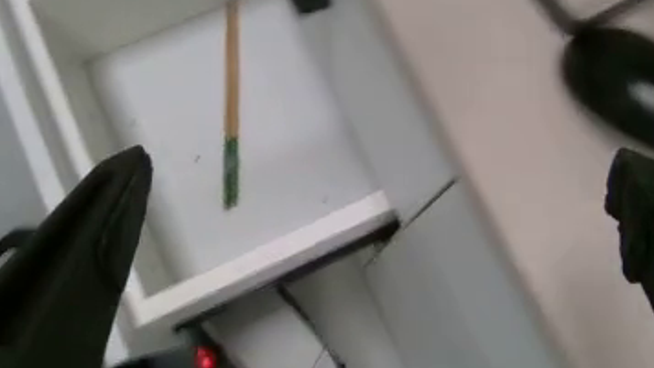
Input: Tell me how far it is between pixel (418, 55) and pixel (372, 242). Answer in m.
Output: 0.409
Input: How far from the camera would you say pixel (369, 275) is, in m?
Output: 0.853
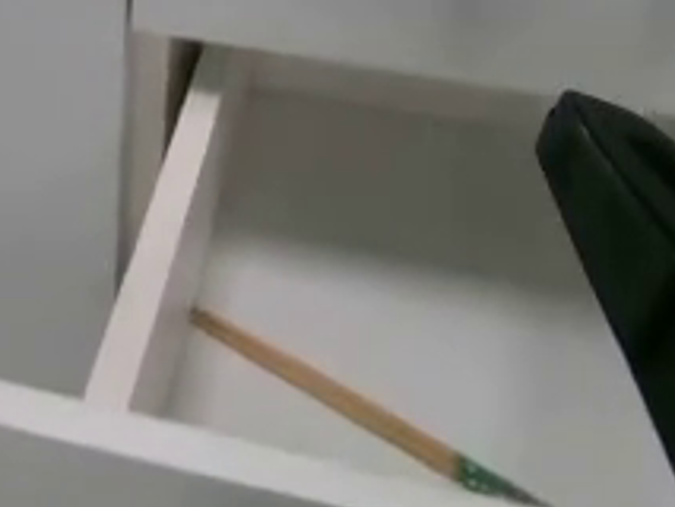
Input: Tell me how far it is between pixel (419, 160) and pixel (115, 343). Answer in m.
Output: 0.352
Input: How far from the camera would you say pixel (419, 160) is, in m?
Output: 0.731
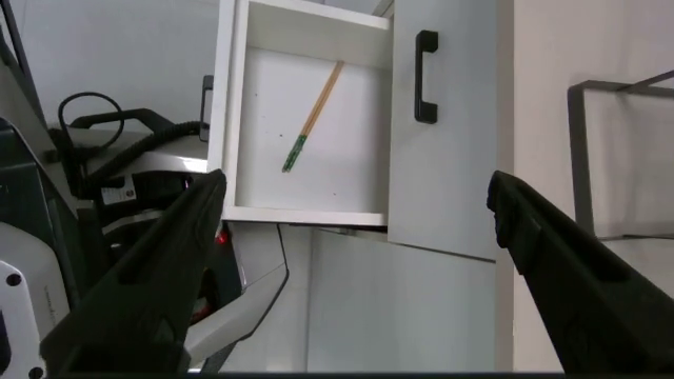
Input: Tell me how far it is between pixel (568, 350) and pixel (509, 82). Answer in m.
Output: 0.214
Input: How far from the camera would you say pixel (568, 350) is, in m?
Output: 0.080
